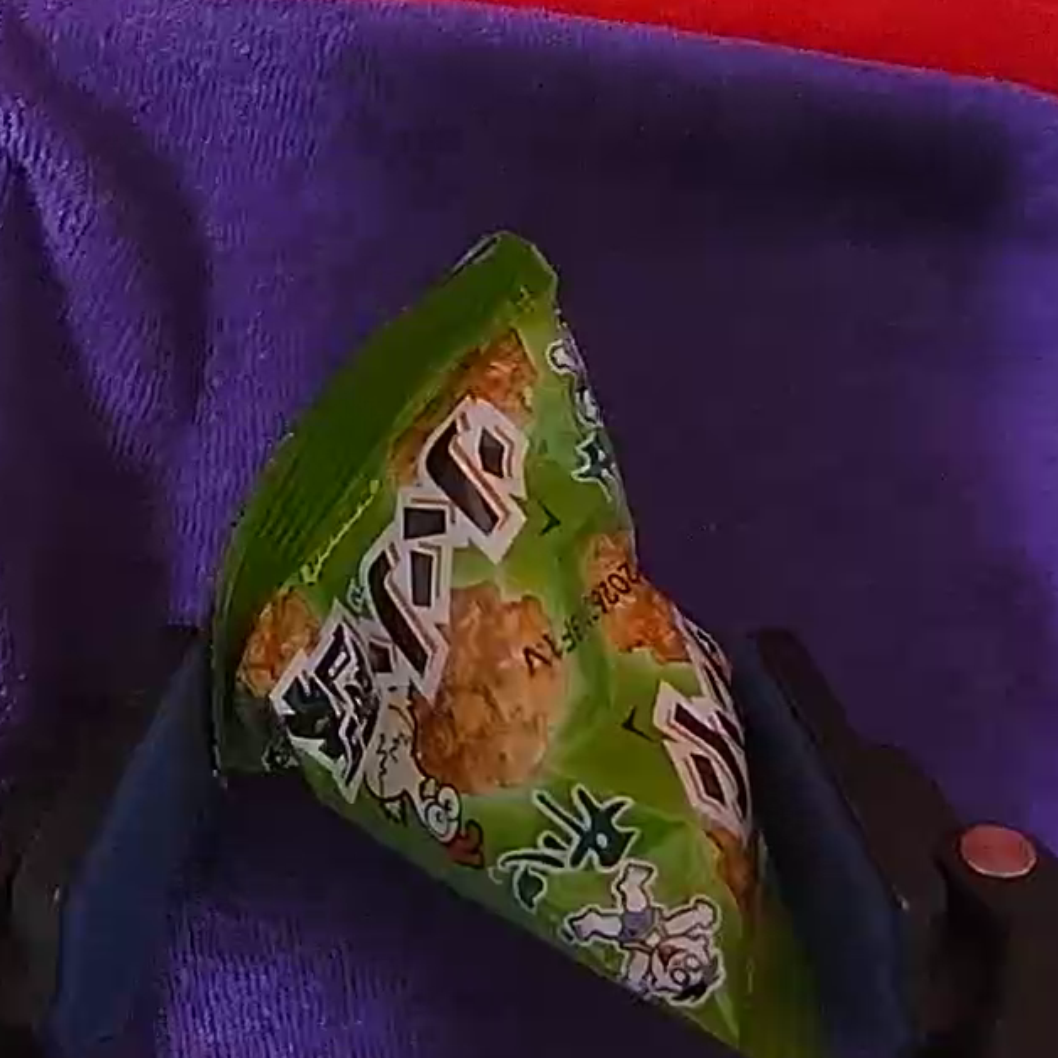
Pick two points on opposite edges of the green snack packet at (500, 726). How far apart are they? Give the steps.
Physical span ~ 4.1 cm
Edge pixels: (328, 803), (704, 635)
Span in pixels = sqrt((704 - 328)**2 + (803 - 635)**2) = 412 px
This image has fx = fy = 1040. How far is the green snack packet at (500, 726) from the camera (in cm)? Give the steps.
Depth = focal length * physical span / span in pixels = 1040 * 4.1 / 412 = 10.3 cm
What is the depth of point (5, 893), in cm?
6.7
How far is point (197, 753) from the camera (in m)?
0.101
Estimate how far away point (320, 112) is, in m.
0.134
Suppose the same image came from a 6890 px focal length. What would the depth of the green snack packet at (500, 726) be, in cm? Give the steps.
Depth = focal length * physical span / span in pixels = 6890 * 4.1 / 412 = 68.6 cm
